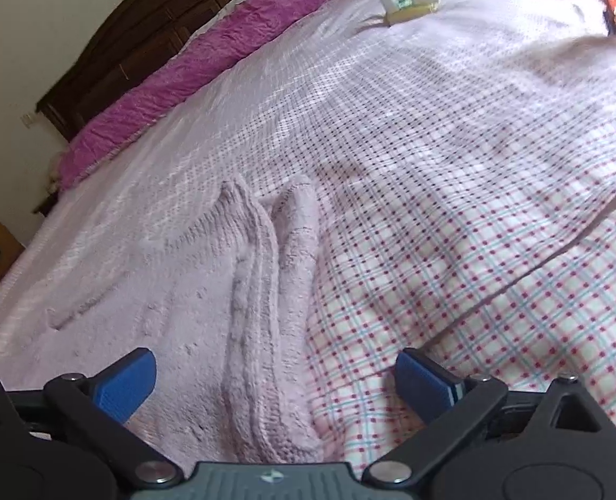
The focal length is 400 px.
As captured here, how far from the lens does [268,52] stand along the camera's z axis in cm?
115.7

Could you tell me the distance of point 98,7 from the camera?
1724 millimetres

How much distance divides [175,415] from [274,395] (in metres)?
0.071

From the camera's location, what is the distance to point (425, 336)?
0.527 ft

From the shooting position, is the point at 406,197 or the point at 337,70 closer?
the point at 406,197

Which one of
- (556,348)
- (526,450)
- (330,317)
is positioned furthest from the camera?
(330,317)

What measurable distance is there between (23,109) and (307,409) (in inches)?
107.66

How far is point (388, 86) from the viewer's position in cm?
39.5

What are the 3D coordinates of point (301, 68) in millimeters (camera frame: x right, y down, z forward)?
(-8, -346, 702)

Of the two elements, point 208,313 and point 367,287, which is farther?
point 208,313

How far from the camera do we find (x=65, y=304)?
0.446m

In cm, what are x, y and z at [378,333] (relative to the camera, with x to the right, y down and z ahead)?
(3.2, 3.8, 17.6)

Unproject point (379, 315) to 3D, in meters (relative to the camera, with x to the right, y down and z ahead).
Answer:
(0.034, 0.031, 0.184)

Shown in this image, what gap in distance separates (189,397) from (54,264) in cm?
70.5

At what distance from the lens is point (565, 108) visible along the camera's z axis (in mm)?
222

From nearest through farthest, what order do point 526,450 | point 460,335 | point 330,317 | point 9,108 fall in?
point 526,450 < point 460,335 < point 330,317 < point 9,108

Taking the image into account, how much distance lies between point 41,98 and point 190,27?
1.055 meters

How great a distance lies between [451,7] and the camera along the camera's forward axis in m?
0.557

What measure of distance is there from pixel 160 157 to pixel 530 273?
777 millimetres

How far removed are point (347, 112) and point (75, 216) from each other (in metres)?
0.923

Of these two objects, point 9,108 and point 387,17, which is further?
point 9,108

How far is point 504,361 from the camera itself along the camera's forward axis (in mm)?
132

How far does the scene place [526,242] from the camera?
165 millimetres
